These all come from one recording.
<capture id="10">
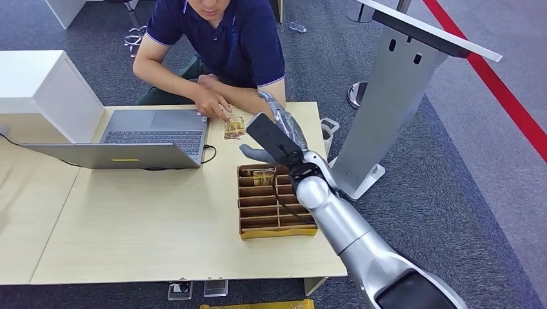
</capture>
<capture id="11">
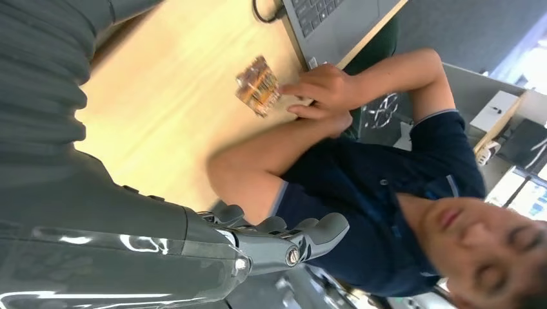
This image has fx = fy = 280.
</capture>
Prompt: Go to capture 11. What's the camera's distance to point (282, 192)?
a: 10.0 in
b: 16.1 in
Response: b

